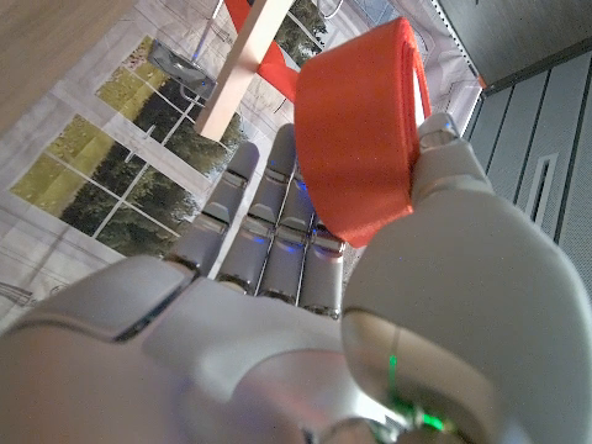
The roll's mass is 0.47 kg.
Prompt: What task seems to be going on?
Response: Handling a roll of ribbon

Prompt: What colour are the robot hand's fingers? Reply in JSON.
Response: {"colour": "grey"}

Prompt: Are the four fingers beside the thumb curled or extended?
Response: The four fingers are extended.

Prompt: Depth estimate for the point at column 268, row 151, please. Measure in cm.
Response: about 62.8 cm

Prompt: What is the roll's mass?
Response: 0.47 kg

